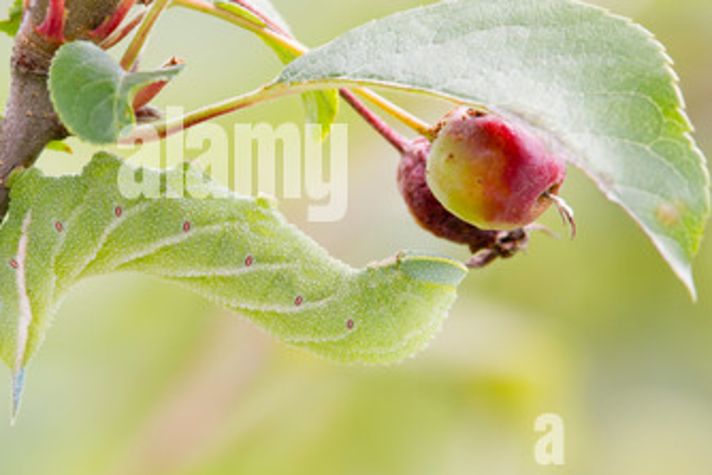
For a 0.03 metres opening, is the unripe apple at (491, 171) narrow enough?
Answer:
yes
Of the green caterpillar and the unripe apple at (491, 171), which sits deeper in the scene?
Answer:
green caterpillar
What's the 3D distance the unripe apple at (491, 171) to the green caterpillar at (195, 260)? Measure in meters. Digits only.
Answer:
0.05
